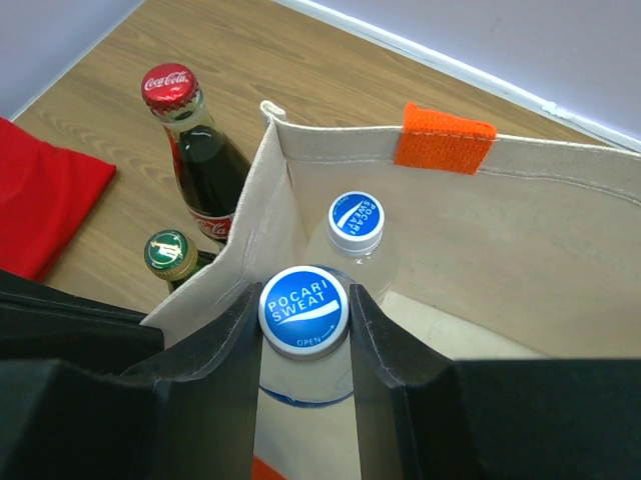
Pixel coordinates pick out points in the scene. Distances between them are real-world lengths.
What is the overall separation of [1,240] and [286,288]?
0.426 metres

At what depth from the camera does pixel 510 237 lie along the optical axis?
253 millimetres

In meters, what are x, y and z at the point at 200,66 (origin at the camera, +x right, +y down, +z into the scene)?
(-0.163, -0.234, 0.520)

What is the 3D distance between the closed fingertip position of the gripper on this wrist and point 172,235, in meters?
0.113

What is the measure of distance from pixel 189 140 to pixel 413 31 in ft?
1.389

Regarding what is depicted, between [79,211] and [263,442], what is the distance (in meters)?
0.310

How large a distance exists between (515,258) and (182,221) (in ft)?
1.093

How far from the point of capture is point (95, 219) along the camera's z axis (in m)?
0.436

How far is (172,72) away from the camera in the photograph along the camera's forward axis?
0.639 feet

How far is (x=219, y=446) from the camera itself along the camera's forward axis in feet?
0.266

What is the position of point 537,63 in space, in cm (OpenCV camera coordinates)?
(25.9, -21.6, 47.0)

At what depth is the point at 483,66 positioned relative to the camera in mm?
510

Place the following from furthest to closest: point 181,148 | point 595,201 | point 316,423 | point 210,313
1. point 316,423
2. point 181,148
3. point 595,201
4. point 210,313

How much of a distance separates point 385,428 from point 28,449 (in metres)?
0.045

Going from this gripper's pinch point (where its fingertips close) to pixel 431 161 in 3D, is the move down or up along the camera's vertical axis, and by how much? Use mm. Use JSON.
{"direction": "up", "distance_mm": 61}

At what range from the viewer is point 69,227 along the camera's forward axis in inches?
16.45

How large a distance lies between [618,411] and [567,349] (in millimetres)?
369

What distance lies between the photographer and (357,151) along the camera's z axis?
0.647 feet

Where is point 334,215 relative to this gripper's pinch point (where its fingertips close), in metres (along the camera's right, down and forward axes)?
(0.012, -0.034, 0.059)

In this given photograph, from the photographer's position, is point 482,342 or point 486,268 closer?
point 486,268

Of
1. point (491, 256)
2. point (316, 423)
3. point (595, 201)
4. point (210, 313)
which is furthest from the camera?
point (316, 423)

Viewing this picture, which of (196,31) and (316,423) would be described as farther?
(196,31)

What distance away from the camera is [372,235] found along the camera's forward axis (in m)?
0.205

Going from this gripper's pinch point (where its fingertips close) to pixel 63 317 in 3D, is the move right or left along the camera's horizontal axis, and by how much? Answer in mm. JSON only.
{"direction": "left", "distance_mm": 75}

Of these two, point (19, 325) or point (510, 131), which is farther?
point (510, 131)

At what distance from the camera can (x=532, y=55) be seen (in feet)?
1.528

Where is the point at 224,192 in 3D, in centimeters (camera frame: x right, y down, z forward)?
(-6.5, -3.3, 26.1)
